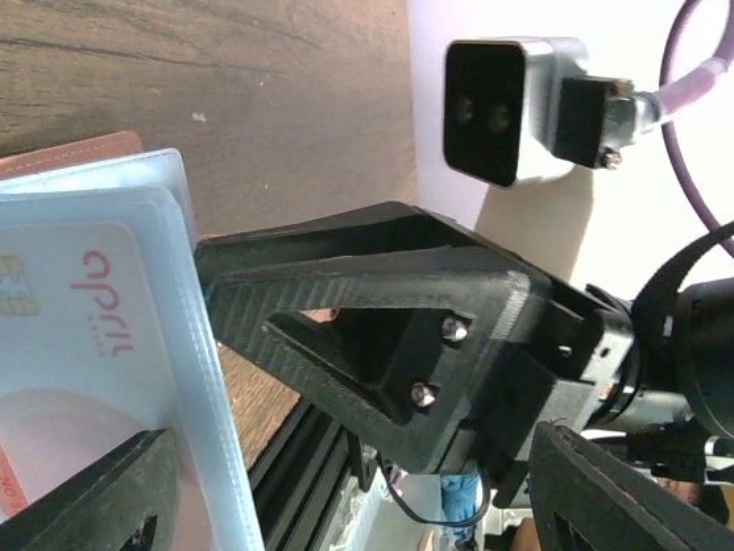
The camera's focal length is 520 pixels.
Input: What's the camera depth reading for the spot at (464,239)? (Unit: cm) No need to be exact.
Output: ~17 cm
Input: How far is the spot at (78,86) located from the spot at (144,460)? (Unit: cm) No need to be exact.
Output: ~11 cm
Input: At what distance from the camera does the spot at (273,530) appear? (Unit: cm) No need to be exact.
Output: ~26 cm
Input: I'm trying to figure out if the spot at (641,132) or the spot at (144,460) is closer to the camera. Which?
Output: the spot at (144,460)
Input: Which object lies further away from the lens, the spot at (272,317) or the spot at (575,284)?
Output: the spot at (575,284)
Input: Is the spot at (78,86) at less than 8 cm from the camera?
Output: no
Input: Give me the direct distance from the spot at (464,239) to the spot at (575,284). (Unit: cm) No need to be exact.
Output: ~4 cm
